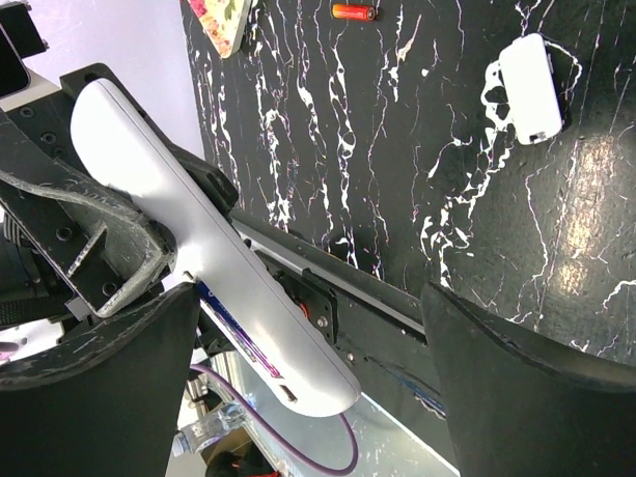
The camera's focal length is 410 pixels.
[request] What distance is point (47, 5) from the camera at? A rough figure will do. Write numbers in words.
[reply] Fifty-five centimetres
[request] What is the depth value of point (311, 380)? A rough figure will do. Write numbers in words.
[reply] Fourteen centimetres
[request] Check whether point (364, 384) lies at a greater depth than point (368, 130). Return a boolean.
[reply] True
